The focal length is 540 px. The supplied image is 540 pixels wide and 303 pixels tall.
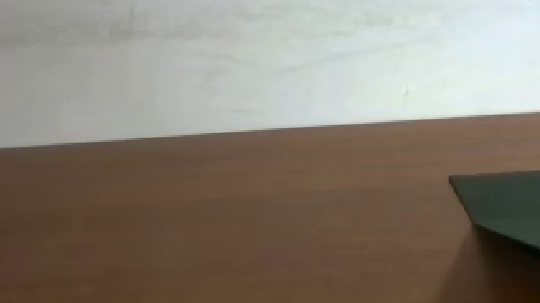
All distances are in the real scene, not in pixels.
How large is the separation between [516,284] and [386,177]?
17.4 cm

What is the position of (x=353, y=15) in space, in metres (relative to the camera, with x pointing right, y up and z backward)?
(0.088, 0.141, -0.564)

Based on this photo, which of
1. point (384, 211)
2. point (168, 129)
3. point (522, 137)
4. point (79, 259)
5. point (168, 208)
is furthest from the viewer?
point (168, 129)

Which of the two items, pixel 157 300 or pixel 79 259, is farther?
pixel 79 259

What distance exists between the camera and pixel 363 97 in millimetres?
599

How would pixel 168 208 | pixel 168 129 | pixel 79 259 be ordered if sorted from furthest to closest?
1. pixel 168 129
2. pixel 168 208
3. pixel 79 259

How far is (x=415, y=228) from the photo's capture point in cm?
42.2

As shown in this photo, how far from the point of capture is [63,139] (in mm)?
614

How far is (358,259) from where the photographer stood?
393 mm

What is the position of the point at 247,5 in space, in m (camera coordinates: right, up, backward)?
(-0.021, 0.147, -0.560)

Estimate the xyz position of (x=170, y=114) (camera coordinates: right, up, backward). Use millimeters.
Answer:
(-108, 40, -606)

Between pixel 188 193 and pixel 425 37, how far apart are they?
0.299 metres

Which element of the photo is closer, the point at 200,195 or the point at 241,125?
the point at 200,195

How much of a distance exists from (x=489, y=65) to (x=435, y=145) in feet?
0.392

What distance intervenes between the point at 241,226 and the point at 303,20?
23.9 centimetres

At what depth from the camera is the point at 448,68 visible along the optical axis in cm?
58.5

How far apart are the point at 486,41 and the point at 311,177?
0.250m

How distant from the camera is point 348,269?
0.382 m

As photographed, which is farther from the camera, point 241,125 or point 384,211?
point 241,125

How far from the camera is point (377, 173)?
50.5cm

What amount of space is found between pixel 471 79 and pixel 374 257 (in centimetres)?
29.5

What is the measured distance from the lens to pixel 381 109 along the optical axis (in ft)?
1.983

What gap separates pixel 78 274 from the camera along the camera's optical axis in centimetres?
40.4
